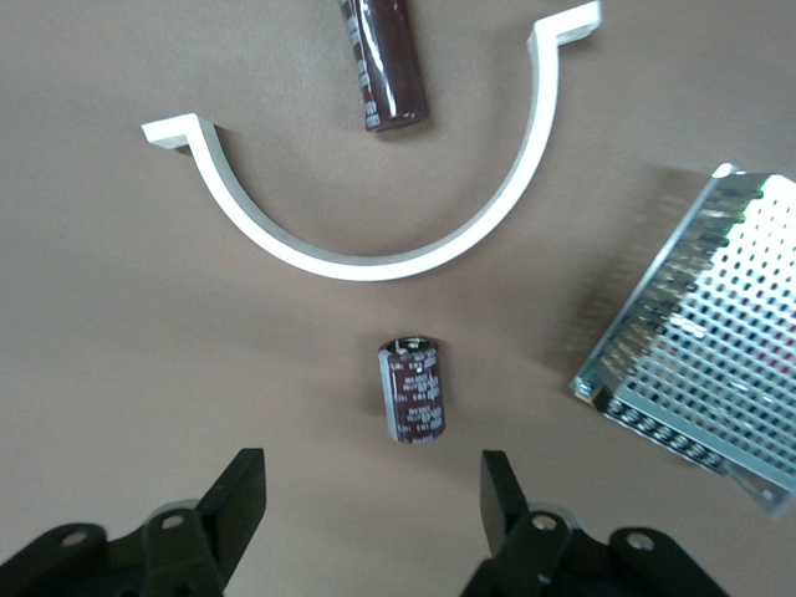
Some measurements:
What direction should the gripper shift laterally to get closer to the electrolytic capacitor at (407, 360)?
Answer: right
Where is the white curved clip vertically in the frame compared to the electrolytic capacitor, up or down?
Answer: up
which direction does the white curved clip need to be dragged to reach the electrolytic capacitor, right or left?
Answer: left
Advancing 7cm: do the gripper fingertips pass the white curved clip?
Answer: yep
